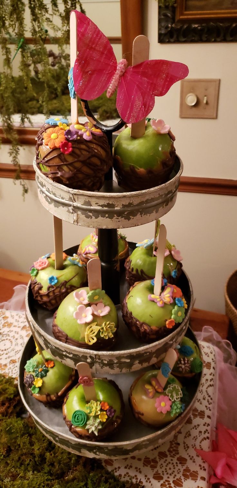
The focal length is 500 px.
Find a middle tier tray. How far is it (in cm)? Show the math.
Pixel: (124, 345)
Edges: (39, 340), (184, 335)
Apparent size = sqrt((184 - 39)^2 + (340 - 335)^2) = 145 px
Physical size: about 20.5 cm
Depth = focal length * physical size / apparent size = 500 * 20.5 / 145 = 70.7 cm
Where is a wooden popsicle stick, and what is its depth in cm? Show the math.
Pixel: (72, 58)
Edges: (72, 12), (74, 123)
Apparent size = sqrt((74 - 72)^2 + (123 - 12)^2) = 111 px
Physical size: about 13.8 cm
Depth = focal length * physical size / apparent size = 500 * 13.8 / 111 = 62.2 cm
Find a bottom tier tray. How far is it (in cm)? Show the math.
Pixel: (127, 431)
Edges: (29, 412), (182, 423)
Apparent size = sqrt((182 - 29)^2 + (423 - 412)^2) = 153 px
Physical size: about 23.4 cm
Depth = focal length * physical size / apparent size = 500 * 23.4 / 153 = 76.5 cm
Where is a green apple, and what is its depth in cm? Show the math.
Pixel: (73, 323)
Edges: (55, 319), (116, 312)
Apparent size = sqrt((116 - 55)^2 + (319 - 312)^2) = 61 px
Physical size: about 8.8 cm
Depth = focal length * physical size / apparent size = 500 * 8.8 / 61 = 72.1 cm
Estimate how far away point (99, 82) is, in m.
0.63
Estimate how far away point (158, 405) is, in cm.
75.6
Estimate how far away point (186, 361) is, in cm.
84.2
